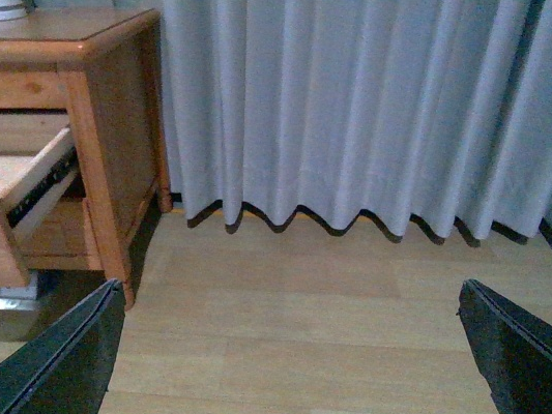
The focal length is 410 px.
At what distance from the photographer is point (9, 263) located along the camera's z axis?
0.427 metres

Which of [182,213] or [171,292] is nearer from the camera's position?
[171,292]

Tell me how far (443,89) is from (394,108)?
4.17 inches

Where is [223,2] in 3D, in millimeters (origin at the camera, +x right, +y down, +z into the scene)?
(-97, -377, 748)

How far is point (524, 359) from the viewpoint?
0.082 metres

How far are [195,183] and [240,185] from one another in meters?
0.108

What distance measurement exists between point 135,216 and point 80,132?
225mm

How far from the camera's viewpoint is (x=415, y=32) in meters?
0.762

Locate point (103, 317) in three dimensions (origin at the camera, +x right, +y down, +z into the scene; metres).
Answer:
(-0.037, 0.024, 0.086)

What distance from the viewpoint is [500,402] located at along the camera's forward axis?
0.089 metres

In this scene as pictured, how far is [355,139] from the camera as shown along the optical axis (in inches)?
34.44

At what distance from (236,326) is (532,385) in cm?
74.9

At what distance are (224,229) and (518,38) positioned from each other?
0.749m

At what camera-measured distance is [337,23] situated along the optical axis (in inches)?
30.65

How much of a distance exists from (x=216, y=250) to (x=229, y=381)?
36.4 cm

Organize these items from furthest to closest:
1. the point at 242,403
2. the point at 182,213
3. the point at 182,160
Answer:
1. the point at 182,213
2. the point at 182,160
3. the point at 242,403

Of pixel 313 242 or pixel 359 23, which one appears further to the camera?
pixel 313 242

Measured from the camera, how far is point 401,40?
2.540 feet

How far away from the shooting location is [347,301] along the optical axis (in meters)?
0.862

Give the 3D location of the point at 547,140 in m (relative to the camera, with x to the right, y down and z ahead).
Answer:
(0.552, -0.136, 0.859)

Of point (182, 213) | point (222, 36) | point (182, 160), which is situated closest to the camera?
point (222, 36)

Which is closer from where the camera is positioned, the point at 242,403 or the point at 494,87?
the point at 242,403

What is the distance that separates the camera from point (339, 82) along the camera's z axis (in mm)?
840
